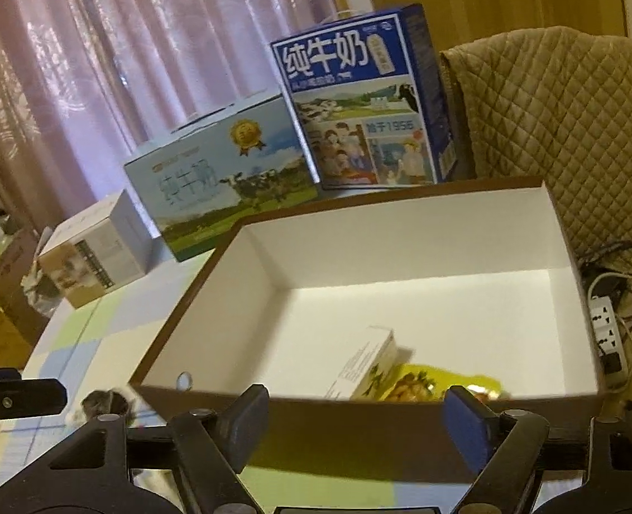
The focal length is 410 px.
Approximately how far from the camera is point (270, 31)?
134.3 cm

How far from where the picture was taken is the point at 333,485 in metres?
0.306

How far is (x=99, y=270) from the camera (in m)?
0.698

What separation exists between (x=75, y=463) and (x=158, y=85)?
5.366 ft

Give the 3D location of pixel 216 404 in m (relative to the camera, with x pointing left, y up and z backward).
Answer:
(0.072, -0.101, -0.276)

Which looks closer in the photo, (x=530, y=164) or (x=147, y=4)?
(x=530, y=164)

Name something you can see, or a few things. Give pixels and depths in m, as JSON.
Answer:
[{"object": "white carton", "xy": [367, 362], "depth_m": 0.349}]

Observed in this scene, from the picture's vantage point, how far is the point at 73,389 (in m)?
0.535

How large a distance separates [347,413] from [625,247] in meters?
0.832

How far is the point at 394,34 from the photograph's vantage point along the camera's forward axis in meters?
0.497

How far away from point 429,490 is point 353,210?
11.15 inches

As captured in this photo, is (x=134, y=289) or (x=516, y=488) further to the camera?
(x=134, y=289)

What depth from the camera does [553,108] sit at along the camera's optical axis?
0.623m

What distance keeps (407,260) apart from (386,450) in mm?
244

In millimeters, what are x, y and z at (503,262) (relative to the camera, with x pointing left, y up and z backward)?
(-202, -3, -421)

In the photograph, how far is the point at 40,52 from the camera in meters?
1.283

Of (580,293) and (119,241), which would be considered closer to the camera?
(580,293)

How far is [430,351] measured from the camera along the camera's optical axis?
1.262 ft
